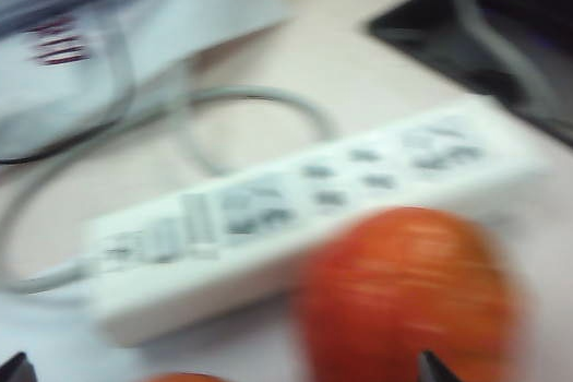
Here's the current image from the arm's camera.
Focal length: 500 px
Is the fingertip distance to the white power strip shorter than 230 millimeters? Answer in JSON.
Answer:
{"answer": true}
